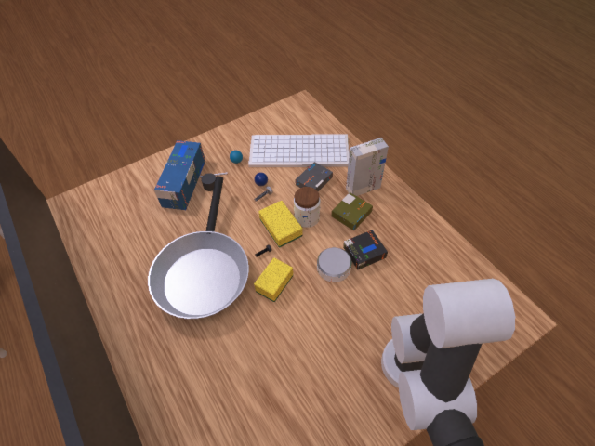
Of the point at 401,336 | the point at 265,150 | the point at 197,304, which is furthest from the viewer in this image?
the point at 265,150

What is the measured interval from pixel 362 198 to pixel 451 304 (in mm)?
684

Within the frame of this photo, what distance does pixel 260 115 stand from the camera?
1.457 meters

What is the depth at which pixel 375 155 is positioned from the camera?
113.3 centimetres

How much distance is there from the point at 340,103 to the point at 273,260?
70.14 inches

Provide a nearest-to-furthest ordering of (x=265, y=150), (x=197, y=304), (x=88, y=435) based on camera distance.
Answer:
(x=88, y=435)
(x=197, y=304)
(x=265, y=150)

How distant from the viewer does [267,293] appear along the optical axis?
40.63 inches

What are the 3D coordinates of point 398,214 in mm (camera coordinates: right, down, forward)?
(275, -24, 1200)

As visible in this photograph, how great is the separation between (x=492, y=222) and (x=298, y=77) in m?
1.478

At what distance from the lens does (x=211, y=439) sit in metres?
0.877

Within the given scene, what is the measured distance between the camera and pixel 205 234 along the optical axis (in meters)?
1.127

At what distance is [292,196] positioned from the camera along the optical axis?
4.090 feet

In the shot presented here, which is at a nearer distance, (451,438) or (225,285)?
(451,438)

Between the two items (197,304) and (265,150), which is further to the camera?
(265,150)

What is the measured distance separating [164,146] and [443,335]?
2.169 meters

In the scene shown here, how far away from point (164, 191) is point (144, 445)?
60.6 cm

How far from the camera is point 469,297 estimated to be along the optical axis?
0.581 meters

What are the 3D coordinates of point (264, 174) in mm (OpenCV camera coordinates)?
(-94, -139, 1251)

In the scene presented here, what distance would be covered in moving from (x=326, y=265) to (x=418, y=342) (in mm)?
357

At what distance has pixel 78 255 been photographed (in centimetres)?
114.4

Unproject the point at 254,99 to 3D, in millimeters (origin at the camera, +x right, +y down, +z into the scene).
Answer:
(-262, -748, 2672)

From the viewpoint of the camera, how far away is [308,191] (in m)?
1.128
